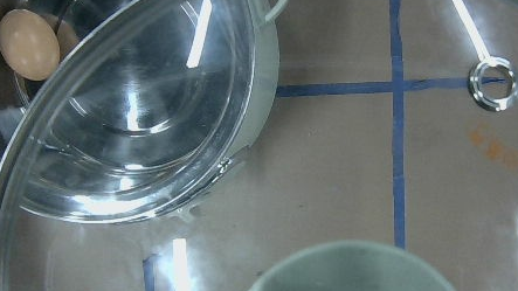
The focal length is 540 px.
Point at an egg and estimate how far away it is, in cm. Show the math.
Pixel: (26, 39)
Endpoints: (8, 64), (48, 24)
Size in pixels = √((48 − 8)² + (64 − 24)²) = 57 px
Real size ≈ 4.3 cm
Depth = focal length × real size ÷ size in pixels = 540 × 4.3 ÷ 57 = 40.7 cm
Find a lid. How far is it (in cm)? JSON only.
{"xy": [453, 123], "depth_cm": 49.3}
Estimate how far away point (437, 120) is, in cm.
49.3
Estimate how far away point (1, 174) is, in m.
0.18
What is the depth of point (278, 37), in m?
0.49
